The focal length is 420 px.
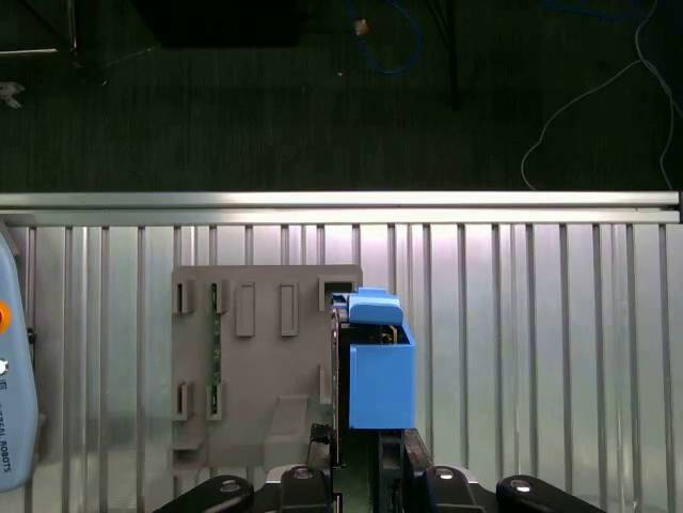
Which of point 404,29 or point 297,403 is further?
point 404,29

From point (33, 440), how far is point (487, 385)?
478 millimetres

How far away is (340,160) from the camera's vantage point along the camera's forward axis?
50.59 inches

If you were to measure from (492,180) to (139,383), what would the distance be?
1.15 meters

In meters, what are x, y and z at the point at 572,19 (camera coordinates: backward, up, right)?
(-1.329, 0.770, 0.734)

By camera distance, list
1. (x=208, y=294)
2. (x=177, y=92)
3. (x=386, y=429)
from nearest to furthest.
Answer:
1. (x=386, y=429)
2. (x=208, y=294)
3. (x=177, y=92)

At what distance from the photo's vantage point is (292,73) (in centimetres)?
128.6

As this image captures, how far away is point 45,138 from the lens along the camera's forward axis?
126.3 cm

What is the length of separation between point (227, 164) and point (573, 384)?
1093 mm

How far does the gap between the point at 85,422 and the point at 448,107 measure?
4.037 feet

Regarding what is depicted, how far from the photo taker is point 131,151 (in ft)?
4.16

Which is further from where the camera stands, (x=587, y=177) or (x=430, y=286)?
(x=587, y=177)

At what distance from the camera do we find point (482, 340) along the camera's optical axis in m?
0.47

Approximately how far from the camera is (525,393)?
0.47 m

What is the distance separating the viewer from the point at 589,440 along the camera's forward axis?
47.6 cm

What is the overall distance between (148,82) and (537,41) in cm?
121.6

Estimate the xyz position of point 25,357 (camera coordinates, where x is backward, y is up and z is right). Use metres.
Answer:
(-0.416, -0.095, -0.316)

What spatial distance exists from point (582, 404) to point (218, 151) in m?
1.14

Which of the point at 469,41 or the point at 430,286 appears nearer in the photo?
the point at 430,286

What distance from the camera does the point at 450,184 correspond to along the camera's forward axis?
1294mm

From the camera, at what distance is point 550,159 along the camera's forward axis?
1308 mm

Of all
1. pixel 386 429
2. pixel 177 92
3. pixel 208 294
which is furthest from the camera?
pixel 177 92

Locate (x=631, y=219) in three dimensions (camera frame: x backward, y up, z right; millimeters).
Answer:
(-482, 49, 334)
